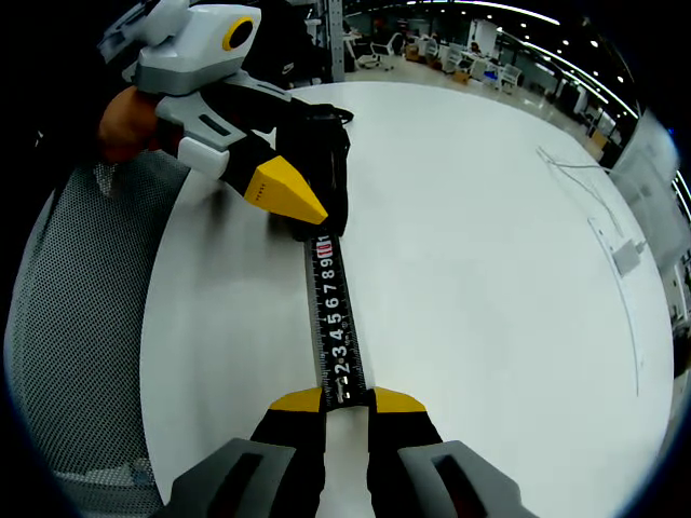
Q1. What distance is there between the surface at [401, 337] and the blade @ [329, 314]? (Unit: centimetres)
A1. Roughly 5cm

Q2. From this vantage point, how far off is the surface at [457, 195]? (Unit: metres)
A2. Roughly 0.19m

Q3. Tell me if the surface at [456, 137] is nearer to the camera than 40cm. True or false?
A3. True

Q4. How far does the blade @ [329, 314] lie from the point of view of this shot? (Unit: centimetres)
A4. Roughly 12cm

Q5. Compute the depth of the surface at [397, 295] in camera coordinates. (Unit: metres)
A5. Roughly 0.15m

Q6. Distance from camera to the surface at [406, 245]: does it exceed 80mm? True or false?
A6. True

